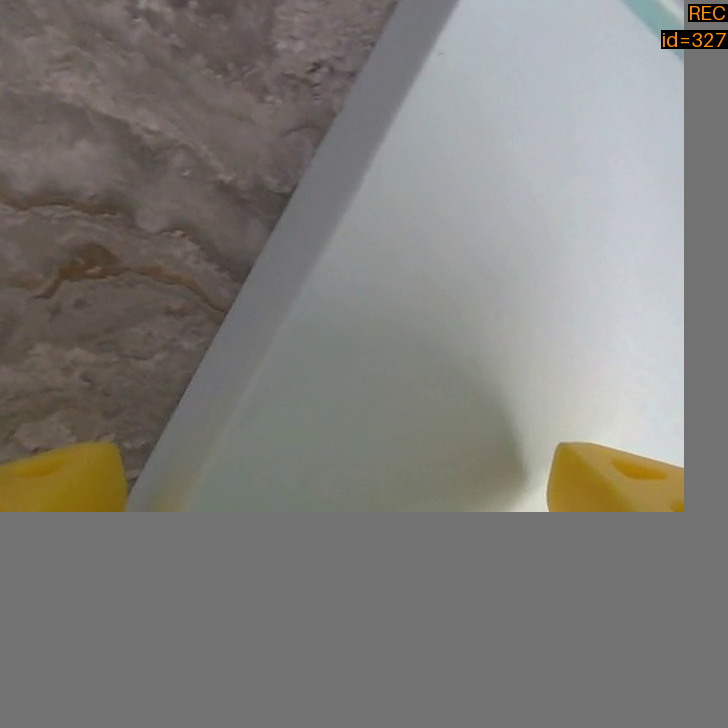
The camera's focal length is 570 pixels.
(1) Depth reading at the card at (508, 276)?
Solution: 3.9 in
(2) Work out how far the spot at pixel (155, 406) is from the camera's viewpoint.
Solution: 4.5 in
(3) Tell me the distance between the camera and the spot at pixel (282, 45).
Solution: 4.6 in
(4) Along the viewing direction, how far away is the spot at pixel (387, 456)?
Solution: 3.7 in
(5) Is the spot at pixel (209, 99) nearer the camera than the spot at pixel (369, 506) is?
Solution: no
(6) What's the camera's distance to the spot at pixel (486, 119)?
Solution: 3.7 in
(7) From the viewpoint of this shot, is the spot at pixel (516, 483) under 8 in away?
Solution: yes
